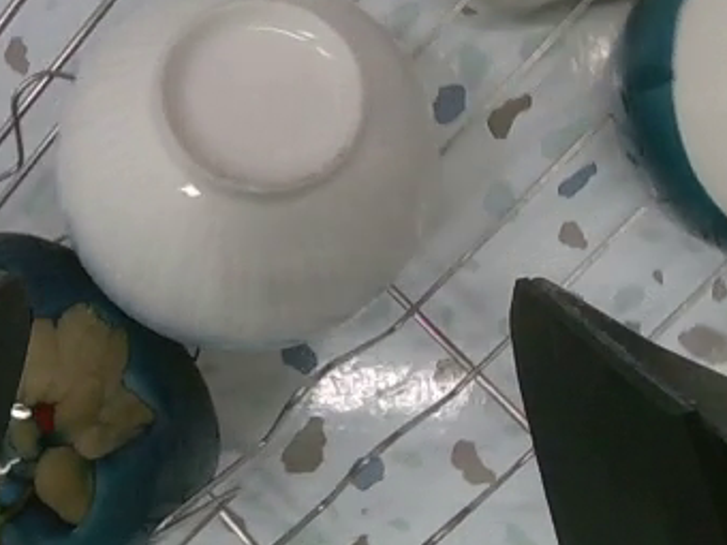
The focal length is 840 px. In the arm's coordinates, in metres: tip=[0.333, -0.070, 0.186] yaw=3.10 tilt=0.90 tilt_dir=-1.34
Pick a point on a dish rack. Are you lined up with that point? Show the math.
Dish rack: pixel (370, 526)
Where the gripper would land if lowered vertically: (374, 249)
Error right in the picture ≈ -0.023 m
Error up in the picture ≈ -0.117 m
Picture right, in the arm's axes = (cos(yaw), sin(yaw)) = (cos(3.10), sin(3.10)) = (-0.999, 0.042)
Picture up, in the arm's axes = (-sin(yaw), cos(yaw)) = (-0.042, -0.999)
Move = error right × picture right + error up × picture up = -0.023 × (-0.999, 0.042) + (-0.117) × (-0.042, -0.999) = (0.028, 0.116) m
New position = tip + move = (0.333, -0.070) + (0.028, 0.116) = (0.361, 0.046) m
Distance to move = √(0.028² + 0.116²) = 0.119 m
Lined up (within 0.02 m)? 0.119 ≥ 0.02, so no
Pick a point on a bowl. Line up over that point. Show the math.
Bowl: pixel (251, 146)
Where the gripper would land if lowered vertically: (374, 249)
Error right in the picture ≈ -0.025 m
Error up in the picture ≈ 0.027 m
Picture right, in the arm's axes = (cos(yaw), sin(yaw)) = (cos(3.10), sin(3.10)) = (-0.999, 0.042)
Picture up, in the arm's axes = (-sin(yaw), cos(yaw)) = (-0.042, -0.999)
Move = error right × picture right + error up × picture up = -0.025 × (-0.999, 0.042) + 0.027 × (-0.042, -0.999) = (0.024, -0.028) m
New position = tip + move = (0.333, -0.070) + (0.024, -0.028) = (0.357, -0.098) m
Distance to move = √(0.024² + (-0.028)²) = 0.037 m
Lined up before the move (within 0.02 m)? 0.037 ≥ 0.02, so no
